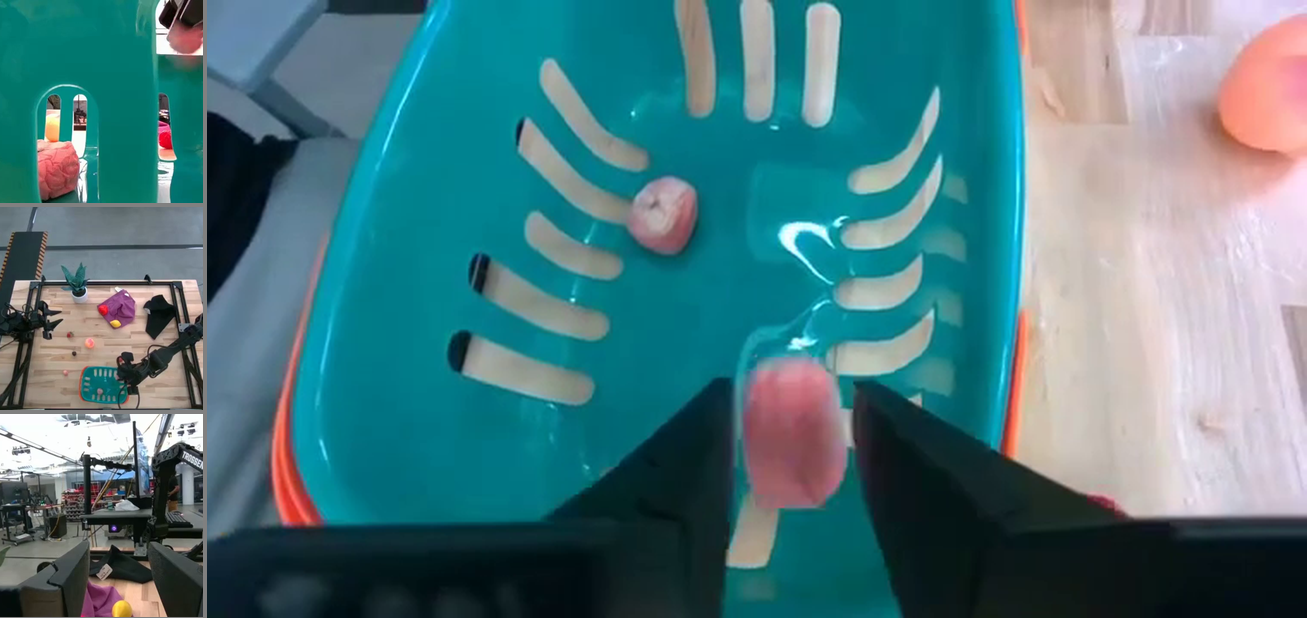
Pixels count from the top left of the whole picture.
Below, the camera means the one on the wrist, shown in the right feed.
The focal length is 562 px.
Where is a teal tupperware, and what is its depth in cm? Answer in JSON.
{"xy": [414, 293], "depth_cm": 15.6}
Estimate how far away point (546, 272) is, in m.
0.216
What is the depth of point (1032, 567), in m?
0.050
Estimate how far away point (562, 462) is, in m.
0.206
